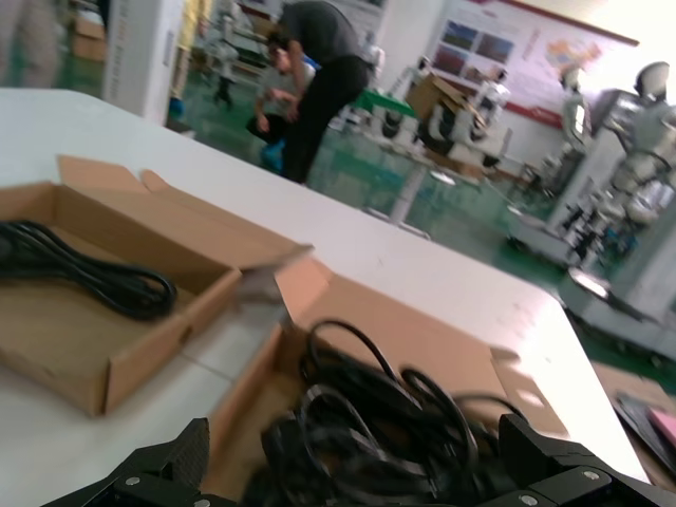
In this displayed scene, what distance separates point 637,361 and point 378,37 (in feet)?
13.571

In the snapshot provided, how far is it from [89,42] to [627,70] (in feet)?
17.341

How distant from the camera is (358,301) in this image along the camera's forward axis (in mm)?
512

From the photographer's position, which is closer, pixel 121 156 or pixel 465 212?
pixel 121 156

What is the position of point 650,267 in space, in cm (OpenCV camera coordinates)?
(151.2, 5.9, 199.4)

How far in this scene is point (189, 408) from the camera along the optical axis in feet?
1.085

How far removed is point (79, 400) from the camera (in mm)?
287

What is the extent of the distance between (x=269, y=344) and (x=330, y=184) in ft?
9.774

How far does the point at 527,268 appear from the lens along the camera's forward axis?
295.1 centimetres

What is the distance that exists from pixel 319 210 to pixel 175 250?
0.387 m

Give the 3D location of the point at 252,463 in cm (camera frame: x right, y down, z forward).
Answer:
(-6.5, 15.4, 30.6)

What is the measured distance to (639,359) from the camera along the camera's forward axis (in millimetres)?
2161

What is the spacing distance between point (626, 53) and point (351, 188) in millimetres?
3285

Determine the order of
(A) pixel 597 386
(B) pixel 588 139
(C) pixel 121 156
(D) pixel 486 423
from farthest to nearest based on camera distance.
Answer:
(B) pixel 588 139 → (C) pixel 121 156 → (A) pixel 597 386 → (D) pixel 486 423

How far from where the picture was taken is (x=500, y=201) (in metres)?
4.459

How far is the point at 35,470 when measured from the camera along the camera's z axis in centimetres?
25.5

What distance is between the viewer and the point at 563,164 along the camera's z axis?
3.212 meters

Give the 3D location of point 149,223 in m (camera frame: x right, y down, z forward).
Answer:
(-0.211, -0.036, 0.457)

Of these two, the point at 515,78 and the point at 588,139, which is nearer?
the point at 588,139

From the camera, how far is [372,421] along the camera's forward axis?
349mm

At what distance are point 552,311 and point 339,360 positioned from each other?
554mm

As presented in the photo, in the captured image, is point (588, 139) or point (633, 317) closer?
point (633, 317)

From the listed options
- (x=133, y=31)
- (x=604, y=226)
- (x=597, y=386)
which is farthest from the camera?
(x=604, y=226)
